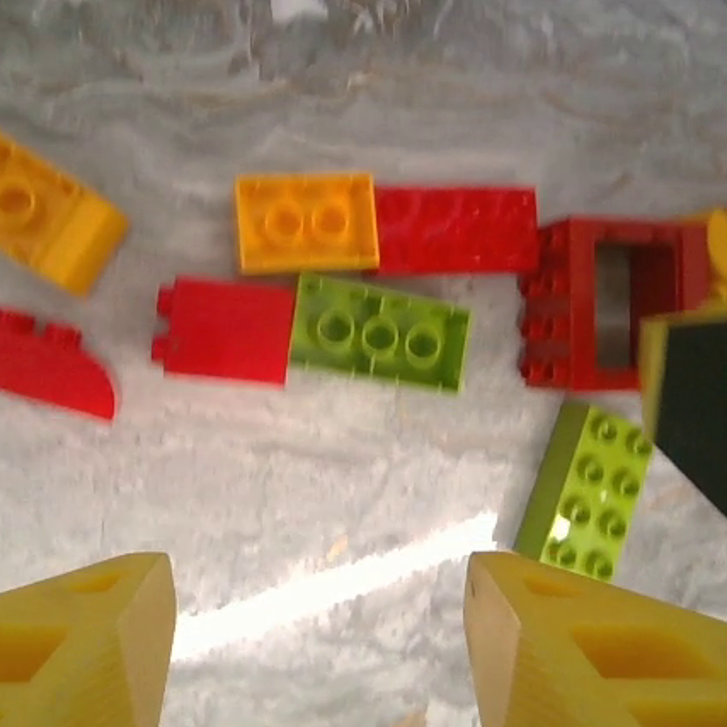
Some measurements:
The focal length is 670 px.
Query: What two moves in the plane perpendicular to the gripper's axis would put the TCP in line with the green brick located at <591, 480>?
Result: 10.2 centimetres right and 8.2 centimetres down
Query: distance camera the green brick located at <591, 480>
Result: approx. 24.7 centimetres
